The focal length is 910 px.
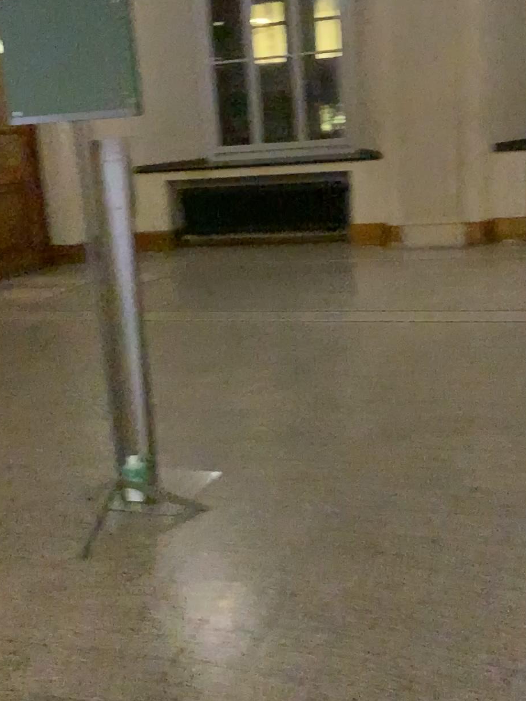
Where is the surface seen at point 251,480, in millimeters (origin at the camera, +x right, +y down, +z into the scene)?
(-44, 502, 3571)

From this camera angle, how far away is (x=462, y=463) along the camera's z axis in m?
3.57

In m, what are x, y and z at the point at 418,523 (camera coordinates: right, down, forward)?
(0.52, 0.58, 3.09)

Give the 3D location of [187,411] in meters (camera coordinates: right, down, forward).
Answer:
(-0.37, 0.30, 4.45)

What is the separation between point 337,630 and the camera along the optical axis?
2.51 m

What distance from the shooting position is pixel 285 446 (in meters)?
3.90

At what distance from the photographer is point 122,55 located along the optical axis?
2846 mm

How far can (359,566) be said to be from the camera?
284cm

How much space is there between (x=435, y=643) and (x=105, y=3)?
2127 mm

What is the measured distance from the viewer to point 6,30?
9.61 ft

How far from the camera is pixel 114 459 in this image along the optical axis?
11.4 ft

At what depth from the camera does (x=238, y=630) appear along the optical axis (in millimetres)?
2545

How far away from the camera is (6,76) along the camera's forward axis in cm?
301

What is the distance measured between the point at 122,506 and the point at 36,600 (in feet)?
2.10
